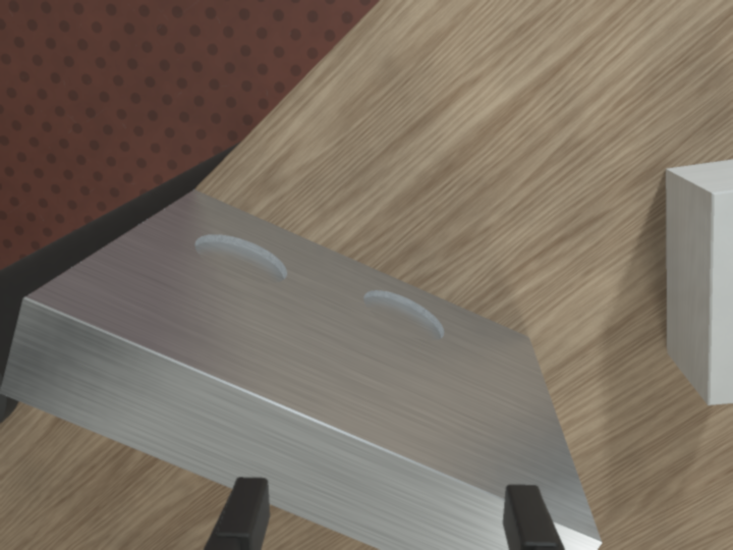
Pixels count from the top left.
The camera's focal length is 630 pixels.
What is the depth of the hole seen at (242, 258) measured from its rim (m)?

0.004

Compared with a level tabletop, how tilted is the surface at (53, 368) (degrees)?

0

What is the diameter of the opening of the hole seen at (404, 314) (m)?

0.046

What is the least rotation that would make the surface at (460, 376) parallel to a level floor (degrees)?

90

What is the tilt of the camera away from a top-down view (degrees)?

21

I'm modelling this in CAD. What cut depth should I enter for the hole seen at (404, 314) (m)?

0.004

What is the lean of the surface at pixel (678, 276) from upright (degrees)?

0

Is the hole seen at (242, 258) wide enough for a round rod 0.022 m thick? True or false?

true

